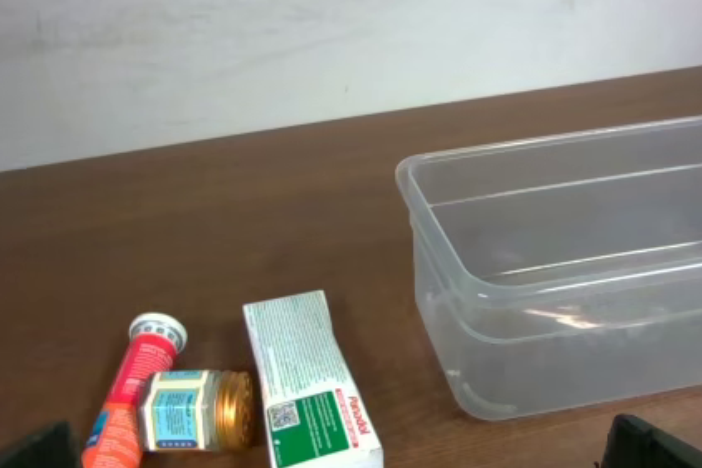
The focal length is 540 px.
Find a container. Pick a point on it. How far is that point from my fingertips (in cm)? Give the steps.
Where the fingertips would meet: pixel (342, 447), depth: about 9.5 cm
Container: pixel (575, 263), depth: about 37.9 cm
Forward = object depth - fingertip depth = 37.9 - 9.5 = 28.4 cm
Right of the fingertips: about 16.1 cm
Down from the fingertips: about -2.9 cm
Distance = sqrt(forward^2 + right^2 + down^2) = sqrt(28.4^2 + 16.1^2 + (-2.9)^2) = 32.8 cm
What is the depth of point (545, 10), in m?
0.590
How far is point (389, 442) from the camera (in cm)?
27.8
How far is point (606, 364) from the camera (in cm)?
26.4
